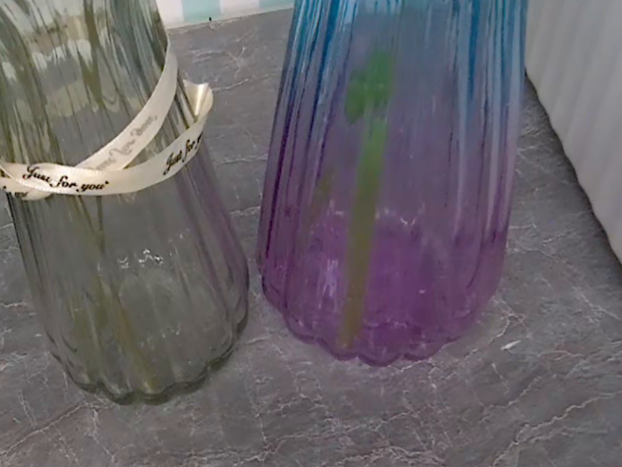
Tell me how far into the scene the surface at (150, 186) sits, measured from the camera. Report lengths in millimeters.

Approximately 219 millimeters.

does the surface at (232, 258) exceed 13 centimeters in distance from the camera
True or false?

true

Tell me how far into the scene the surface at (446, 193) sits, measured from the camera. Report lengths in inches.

About 10.1 inches from the camera.

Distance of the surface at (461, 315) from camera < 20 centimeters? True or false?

false

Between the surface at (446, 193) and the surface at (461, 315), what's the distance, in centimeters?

Around 6.9 centimeters, point to point.

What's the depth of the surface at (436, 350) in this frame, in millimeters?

It's about 320 millimeters away.

